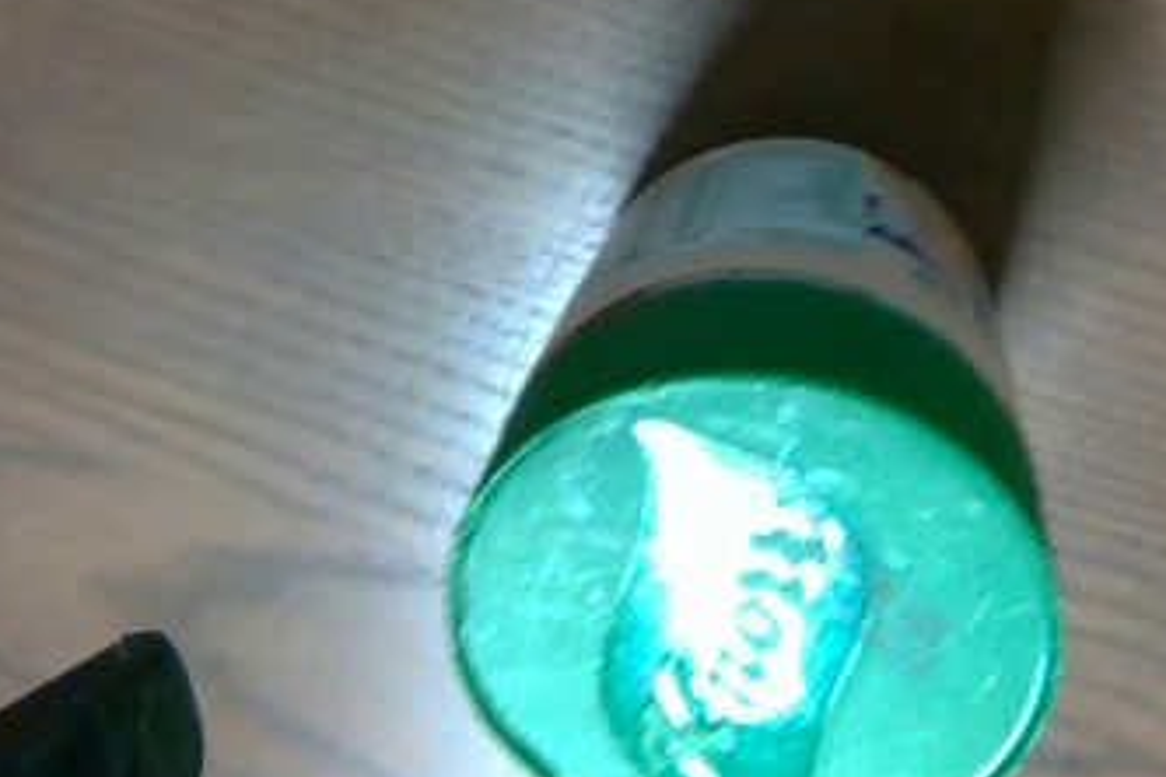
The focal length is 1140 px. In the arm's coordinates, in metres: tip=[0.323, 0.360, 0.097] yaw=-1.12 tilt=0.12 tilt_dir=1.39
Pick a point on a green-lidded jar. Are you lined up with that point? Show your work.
Green-lidded jar: pixel (754, 593)
Where the gripper would land: (763, 543)
Error right in the image ~ -0.001 m
Error up in the image ~ -0.005 m
Image right, in the arm's axes = (cos(yaw), sin(yaw)) = (cos(-1.12), sin(-1.12)) = (0.436, -0.900)
Image up, in the arm's axes = (-sin(yaw), cos(yaw)) = (0.900, 0.436)
Move = error right * image right + error up * image up = -0.001 * (0.436, -0.900) + (-0.005) * (0.900, 0.436) = (-0.005, -0.001) m
New position = tip + move = (0.323, 0.360) + (-0.005, -0.001) = (0.318, 0.359) m
Distance to move = sqrt((-0.005)**2 + (-0.001)**2) = 0.005 m
Lined up (within 0.02 m)? 0.005 < 0.02, so yes
